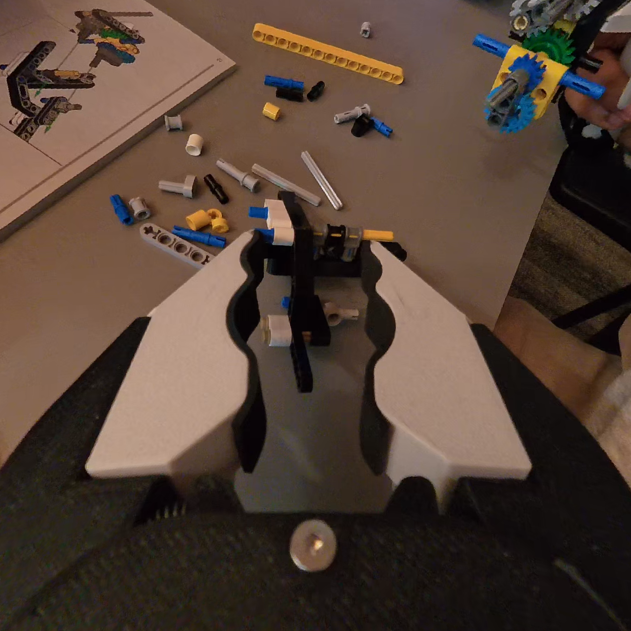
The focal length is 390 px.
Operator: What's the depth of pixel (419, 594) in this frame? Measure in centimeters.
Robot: 5.0
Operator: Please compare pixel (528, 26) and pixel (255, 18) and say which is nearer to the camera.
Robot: pixel (528, 26)
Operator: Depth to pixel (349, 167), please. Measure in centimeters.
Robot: 21.8
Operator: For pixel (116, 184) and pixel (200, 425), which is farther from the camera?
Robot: pixel (116, 184)
